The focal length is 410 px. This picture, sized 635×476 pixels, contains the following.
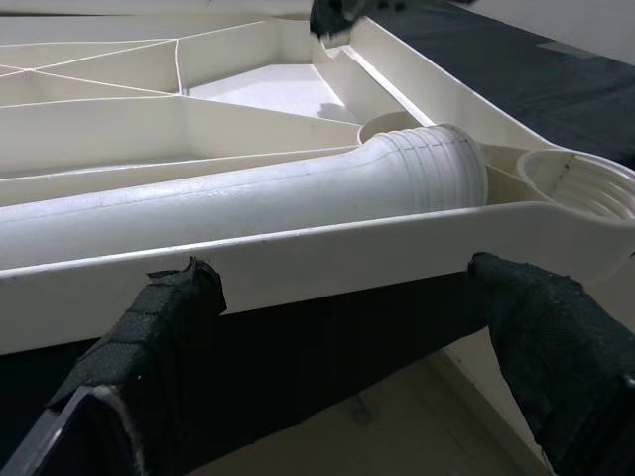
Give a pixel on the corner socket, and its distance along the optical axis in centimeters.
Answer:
[580,182], 17.2 centimeters

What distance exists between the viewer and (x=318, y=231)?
123 millimetres

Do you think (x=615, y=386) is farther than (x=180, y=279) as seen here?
No

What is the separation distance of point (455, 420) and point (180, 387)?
88.3 cm

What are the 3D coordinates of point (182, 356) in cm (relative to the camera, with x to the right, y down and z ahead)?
(-2.7, 2.2, 7.9)

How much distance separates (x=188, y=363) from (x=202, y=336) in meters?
0.010

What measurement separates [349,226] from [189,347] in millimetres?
61

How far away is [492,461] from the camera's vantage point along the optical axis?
2.623ft

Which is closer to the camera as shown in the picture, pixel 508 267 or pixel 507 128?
pixel 508 267

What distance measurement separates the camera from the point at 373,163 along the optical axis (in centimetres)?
14.6

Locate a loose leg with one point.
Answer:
(249, 193)

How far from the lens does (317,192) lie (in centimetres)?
14.2

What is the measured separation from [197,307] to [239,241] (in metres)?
0.033

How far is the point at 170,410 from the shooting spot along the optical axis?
0.247 ft

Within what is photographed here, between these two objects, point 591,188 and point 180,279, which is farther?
point 591,188

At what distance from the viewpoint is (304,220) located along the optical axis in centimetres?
14.1

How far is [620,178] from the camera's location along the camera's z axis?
16.5cm

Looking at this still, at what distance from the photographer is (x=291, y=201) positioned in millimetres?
140

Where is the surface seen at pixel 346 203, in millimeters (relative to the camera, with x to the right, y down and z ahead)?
(10, -14, 142)
